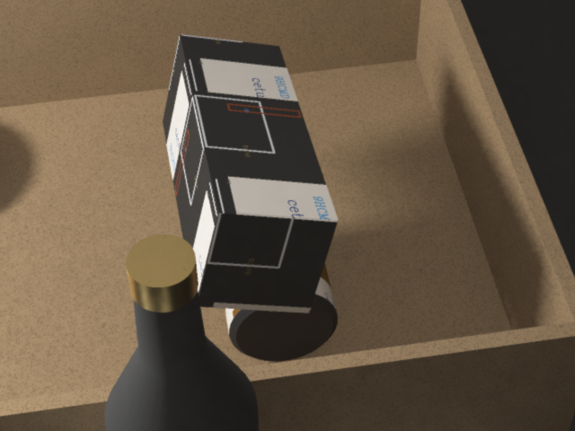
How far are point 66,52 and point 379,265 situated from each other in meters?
0.313

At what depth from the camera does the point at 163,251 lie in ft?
1.747

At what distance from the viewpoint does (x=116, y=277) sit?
91.0 cm

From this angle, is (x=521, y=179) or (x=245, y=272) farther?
(x=521, y=179)

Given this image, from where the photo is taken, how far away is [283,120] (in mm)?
800

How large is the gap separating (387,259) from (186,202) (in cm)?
19.1

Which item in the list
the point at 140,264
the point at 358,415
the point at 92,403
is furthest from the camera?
the point at 358,415

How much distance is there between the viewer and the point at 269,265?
0.734m

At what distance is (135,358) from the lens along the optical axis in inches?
22.81

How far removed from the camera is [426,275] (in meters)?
0.908

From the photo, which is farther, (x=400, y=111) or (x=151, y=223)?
(x=400, y=111)

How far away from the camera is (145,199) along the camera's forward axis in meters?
0.962

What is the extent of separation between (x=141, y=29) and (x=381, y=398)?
40.6 cm

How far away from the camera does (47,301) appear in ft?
2.938

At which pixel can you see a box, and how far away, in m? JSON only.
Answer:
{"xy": [246, 177], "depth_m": 0.738}

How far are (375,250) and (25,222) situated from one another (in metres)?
0.268

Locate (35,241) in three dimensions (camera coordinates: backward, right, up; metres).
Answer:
(-0.934, -0.190, -0.020)

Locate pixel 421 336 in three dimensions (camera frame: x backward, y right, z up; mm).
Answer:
(-870, 95, -85)
